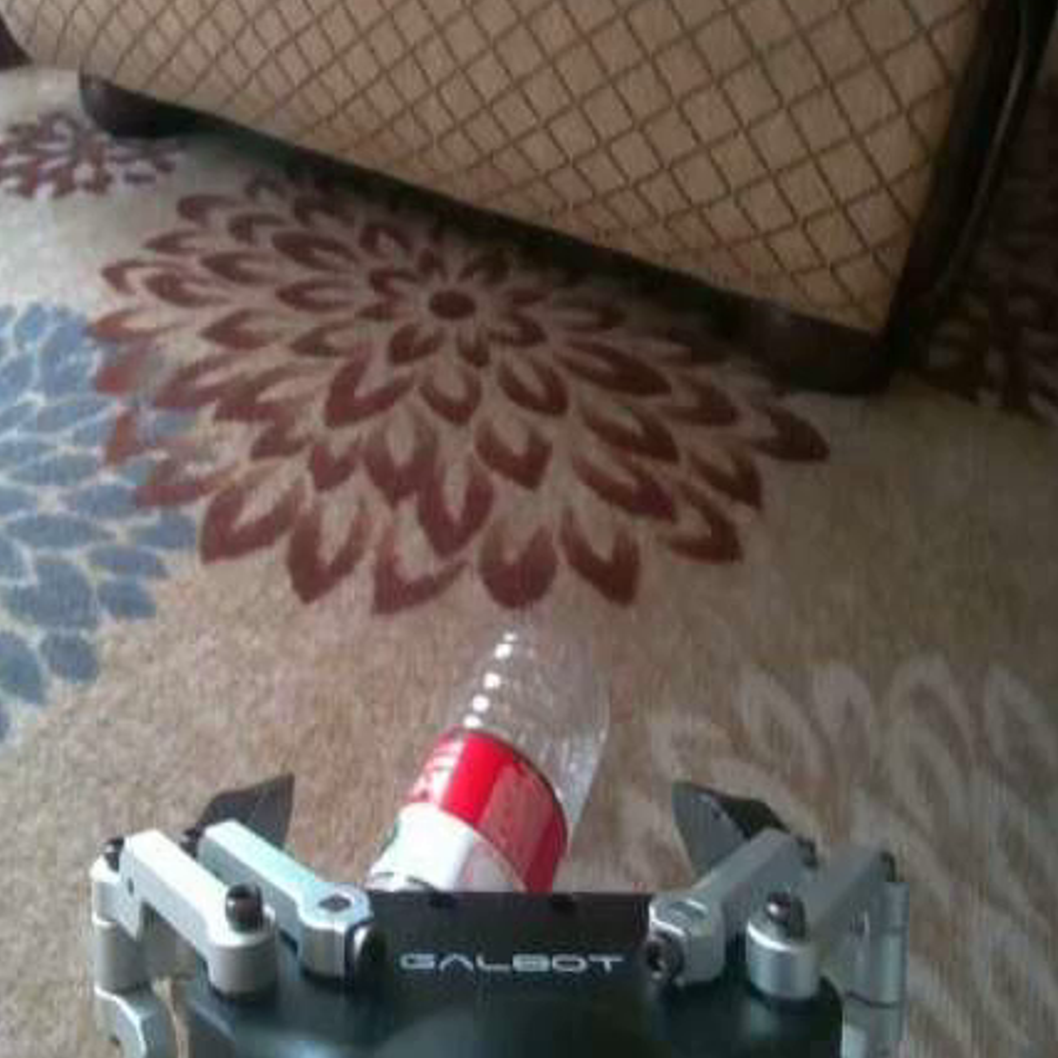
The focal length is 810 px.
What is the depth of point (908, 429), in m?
0.573
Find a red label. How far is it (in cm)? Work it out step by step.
Pixel: (474, 774)
Endpoints: (480, 833), (531, 765)
Apparent size = √((531 - 480)² + (833 - 765)²) = 85 px
Physical size ≈ 3.1 cm
Distance = focal length · physical size / apparent size = 810 · 3.1 / 85 = 29.5 cm
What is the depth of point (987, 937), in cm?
34.2
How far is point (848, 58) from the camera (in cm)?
47.3
